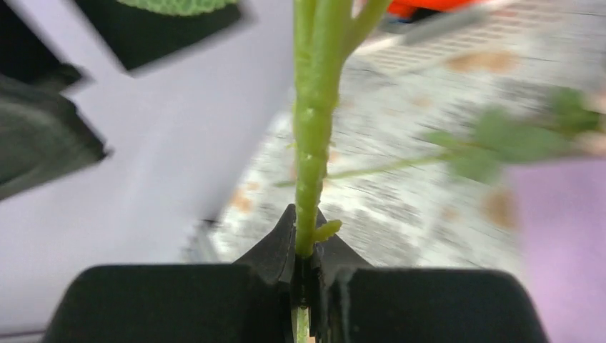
Input: Distance of the spot at x=426, y=161 from the lens?
Output: 0.355 m
Input: The spot at x=113, y=51 or the spot at x=459, y=134, farther from camera?
Output: the spot at x=459, y=134
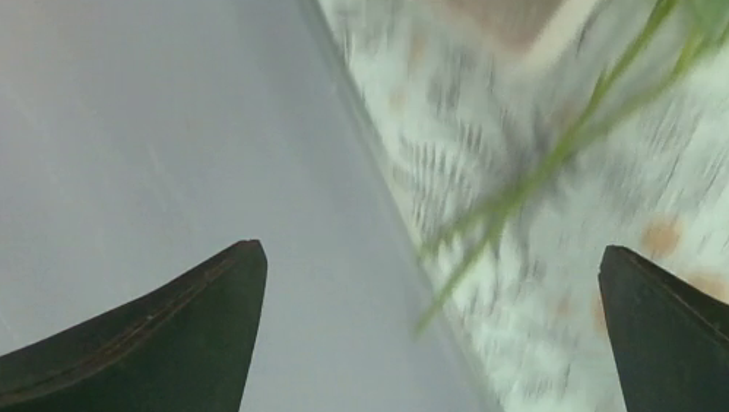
Input: Distance of the spot at x=211, y=180 from the lens?
Output: 0.377 m
Input: The spot at x=43, y=164 or the spot at x=403, y=352, farther from camera?
Output: the spot at x=403, y=352
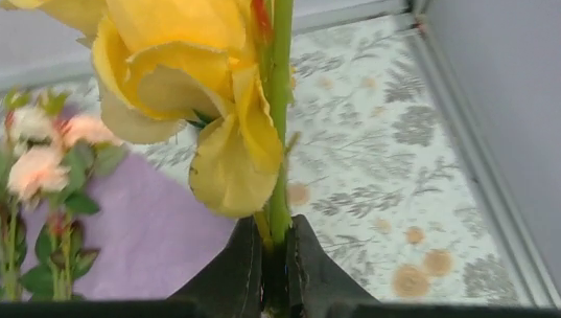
Input: Distance of the spot at x=348, y=171 from the lens?
Output: 0.550 m
Input: The spot at x=556, y=101 or the spot at x=277, y=70, farther from camera?
Output: the spot at x=556, y=101
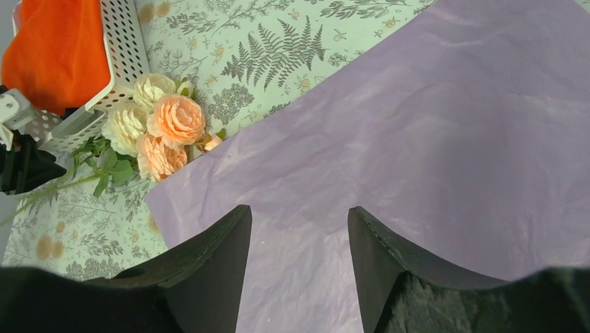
Input: Distance of the spot at x=67, y=3 from the lens?
Output: 0.491 m
Input: The spot at x=402, y=203 or the spot at x=14, y=57, farther from camera?
Output: the spot at x=14, y=57
